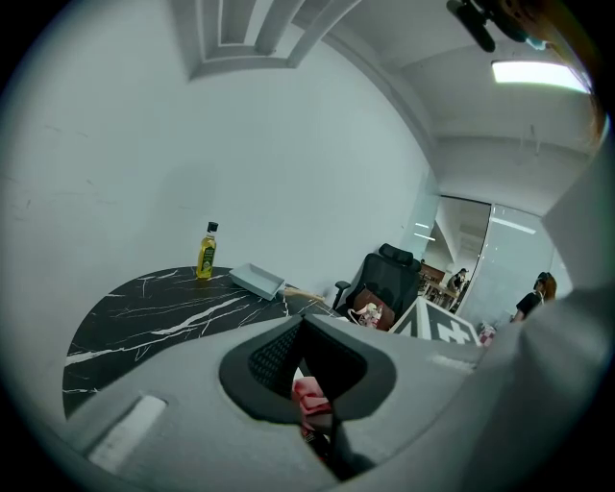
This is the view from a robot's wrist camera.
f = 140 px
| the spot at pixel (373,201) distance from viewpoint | 122 centimetres |
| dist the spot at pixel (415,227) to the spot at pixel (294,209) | 184 centimetres |
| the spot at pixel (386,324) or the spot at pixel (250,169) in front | the spot at pixel (250,169) |
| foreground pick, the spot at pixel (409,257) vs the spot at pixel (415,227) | the spot at pixel (409,257) |
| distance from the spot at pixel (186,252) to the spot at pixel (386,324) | 149 centimetres |
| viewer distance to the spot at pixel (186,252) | 70 centimetres |
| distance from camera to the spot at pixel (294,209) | 92 centimetres |
